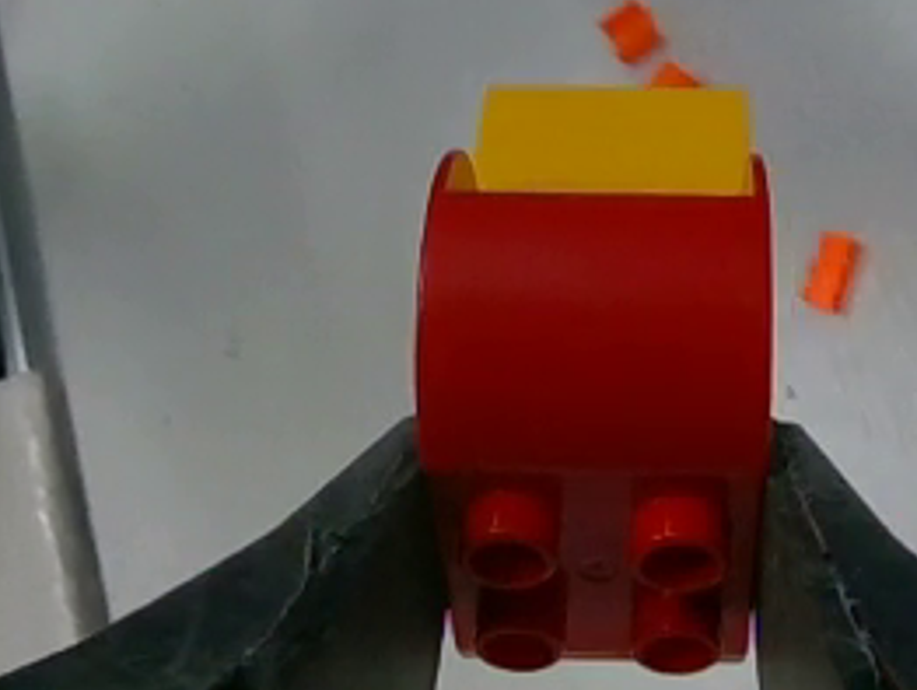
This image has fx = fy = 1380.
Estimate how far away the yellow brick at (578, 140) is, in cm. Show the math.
Actual size ≈ 3.1 cm
Opposite edges: (477, 140), (750, 140)
Apparent size = 750 − 477 = 273 px
Distance from the camera = focal length × actual size / apparent size = 1380 × 3.1 / 273 = 15.7 cm
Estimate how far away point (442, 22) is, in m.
0.516
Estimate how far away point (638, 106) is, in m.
0.158
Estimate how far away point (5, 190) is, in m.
0.589
